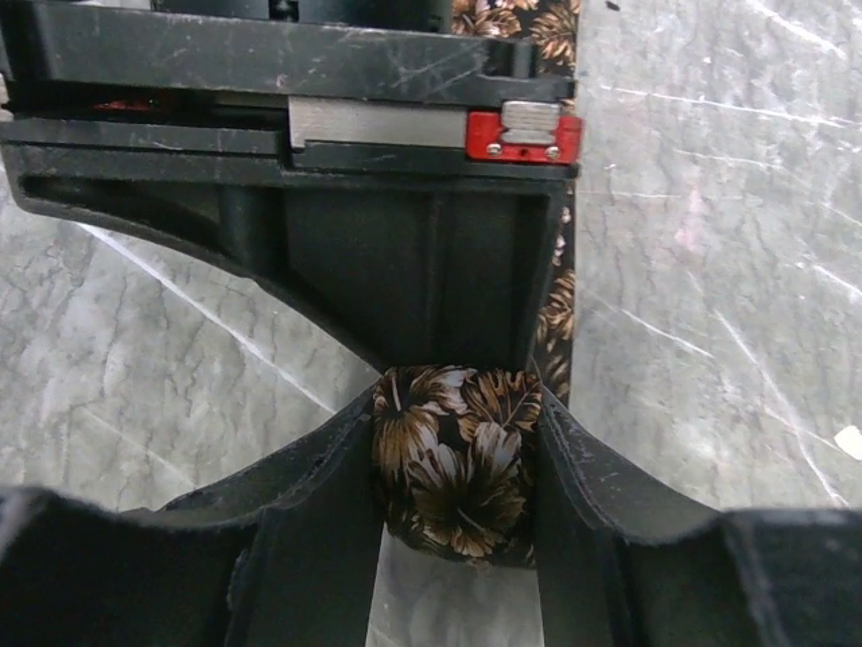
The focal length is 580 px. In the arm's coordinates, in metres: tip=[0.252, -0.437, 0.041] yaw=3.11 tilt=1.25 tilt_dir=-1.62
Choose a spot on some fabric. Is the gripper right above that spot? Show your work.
Fabric: pixel (454, 414)
Going straight down, the gripper lands at: (459, 395)
Error right in the image ≈ -0.001 m
Error up in the image ≈ -0.010 m
Image right, in the arm's axes = (cos(yaw), sin(yaw)) = (cos(3.11), sin(3.11)) = (-1.000, 0.032)
Image up, in the arm's axes = (-sin(yaw), cos(yaw)) = (-0.032, -1.000)
Move = error right × image right + error up × image up = -0.001 × (-1.000, 0.032) + (-0.010) × (-0.032, -1.000) = (0.001, 0.010) m
Target = tip + move = (0.252, -0.437) + (0.001, 0.010) = (0.253, -0.427) m
Distance to move = √(0.001² + 0.010²) = 0.010 m
Lined up (within 0.02 m)? 0.010 < 0.02, so yes
